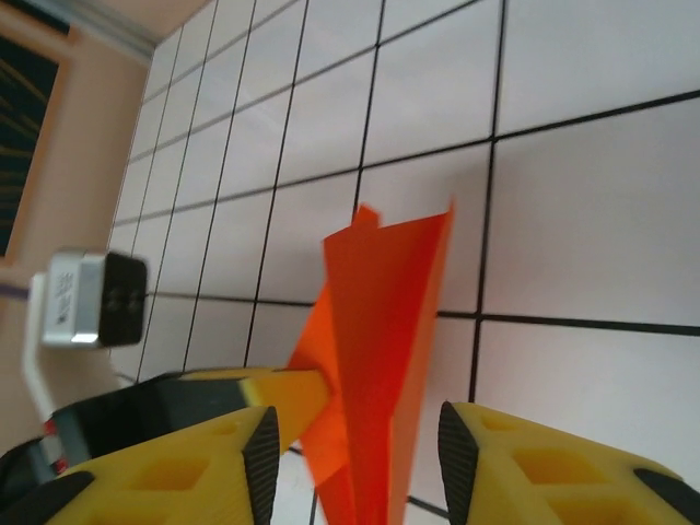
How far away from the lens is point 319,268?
12.45 inches

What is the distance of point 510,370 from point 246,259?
25.0cm

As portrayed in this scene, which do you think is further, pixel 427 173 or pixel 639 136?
pixel 427 173

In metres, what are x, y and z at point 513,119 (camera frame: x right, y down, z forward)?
(0.090, -0.081, 0.236)

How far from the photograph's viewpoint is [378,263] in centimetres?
17.7

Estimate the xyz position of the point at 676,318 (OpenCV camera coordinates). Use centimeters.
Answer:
(12.9, 2.0, 16.9)

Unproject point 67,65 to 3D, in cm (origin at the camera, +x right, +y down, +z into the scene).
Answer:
(-43.6, -31.2, 66.0)

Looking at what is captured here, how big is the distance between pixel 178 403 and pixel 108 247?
56.5 centimetres

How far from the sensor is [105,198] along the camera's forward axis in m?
0.682

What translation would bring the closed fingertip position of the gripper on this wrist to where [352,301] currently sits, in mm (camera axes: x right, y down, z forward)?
(-1, -21, 77)

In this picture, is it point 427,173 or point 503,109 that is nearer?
point 503,109

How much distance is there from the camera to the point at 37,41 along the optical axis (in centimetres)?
63.6

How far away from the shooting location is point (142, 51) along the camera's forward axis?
0.717m

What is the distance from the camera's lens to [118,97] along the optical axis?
0.703 m

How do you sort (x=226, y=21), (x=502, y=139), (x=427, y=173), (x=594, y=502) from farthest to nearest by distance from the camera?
1. (x=226, y=21)
2. (x=427, y=173)
3. (x=502, y=139)
4. (x=594, y=502)

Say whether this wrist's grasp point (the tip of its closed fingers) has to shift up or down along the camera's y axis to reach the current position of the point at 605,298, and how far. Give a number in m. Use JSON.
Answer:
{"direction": "up", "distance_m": 0.021}

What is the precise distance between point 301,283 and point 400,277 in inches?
6.16

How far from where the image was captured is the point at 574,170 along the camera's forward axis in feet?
0.682

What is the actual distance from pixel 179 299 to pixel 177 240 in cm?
7.5

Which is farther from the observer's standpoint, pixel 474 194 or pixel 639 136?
pixel 474 194

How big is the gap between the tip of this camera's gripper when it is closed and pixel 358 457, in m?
0.076

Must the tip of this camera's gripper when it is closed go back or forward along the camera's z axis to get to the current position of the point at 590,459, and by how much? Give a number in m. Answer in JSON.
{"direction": "back", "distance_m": 0.028}

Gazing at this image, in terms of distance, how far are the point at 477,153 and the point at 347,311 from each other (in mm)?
136

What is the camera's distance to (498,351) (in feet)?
0.705

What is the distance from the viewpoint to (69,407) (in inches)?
5.90

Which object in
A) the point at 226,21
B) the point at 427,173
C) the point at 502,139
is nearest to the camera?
the point at 502,139

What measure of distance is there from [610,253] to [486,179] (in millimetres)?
76
